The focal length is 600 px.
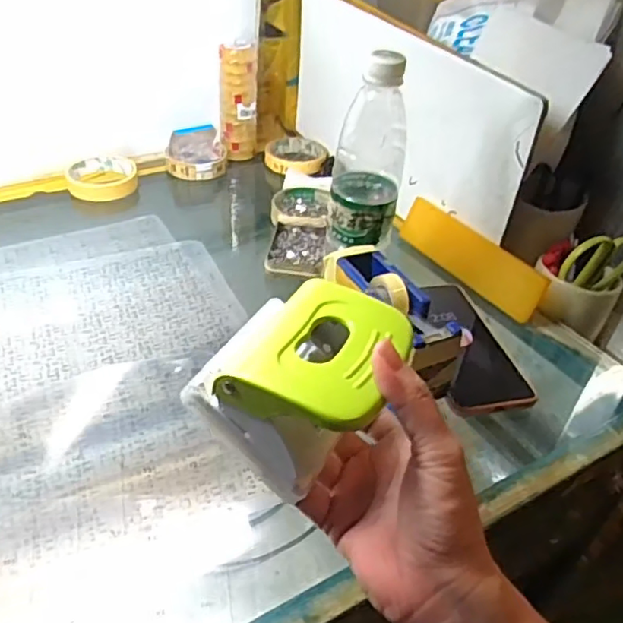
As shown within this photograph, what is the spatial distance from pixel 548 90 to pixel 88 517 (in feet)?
1.884

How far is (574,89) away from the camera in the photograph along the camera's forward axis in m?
0.597

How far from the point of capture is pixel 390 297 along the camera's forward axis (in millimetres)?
485

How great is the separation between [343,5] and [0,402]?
608mm

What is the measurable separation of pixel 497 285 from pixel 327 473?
0.359 m

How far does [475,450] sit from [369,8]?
1.741 ft

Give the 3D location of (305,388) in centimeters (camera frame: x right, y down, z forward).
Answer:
(-0.3, 3.5, 26.8)

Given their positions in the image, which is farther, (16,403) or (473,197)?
(473,197)

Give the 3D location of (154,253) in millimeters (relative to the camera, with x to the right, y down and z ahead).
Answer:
(-172, -63, 652)

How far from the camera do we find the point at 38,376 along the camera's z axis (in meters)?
0.488

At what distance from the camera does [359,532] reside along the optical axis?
0.301 m

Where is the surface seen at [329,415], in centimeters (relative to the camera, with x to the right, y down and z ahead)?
(0.8, 4.6, 26.0)

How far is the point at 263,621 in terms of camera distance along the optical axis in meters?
0.352

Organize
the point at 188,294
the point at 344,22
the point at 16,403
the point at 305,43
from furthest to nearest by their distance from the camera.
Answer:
the point at 305,43
the point at 344,22
the point at 188,294
the point at 16,403

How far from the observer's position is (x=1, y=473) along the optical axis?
1.346 ft

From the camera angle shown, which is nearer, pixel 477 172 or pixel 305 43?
pixel 477 172

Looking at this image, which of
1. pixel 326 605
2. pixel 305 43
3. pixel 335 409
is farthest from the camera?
pixel 305 43

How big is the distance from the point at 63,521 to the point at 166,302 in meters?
0.249

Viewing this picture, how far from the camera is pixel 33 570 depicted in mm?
358

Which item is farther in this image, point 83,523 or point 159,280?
point 159,280

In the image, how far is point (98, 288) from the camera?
23.33 inches

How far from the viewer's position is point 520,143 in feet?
1.867

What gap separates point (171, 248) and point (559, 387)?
0.446m
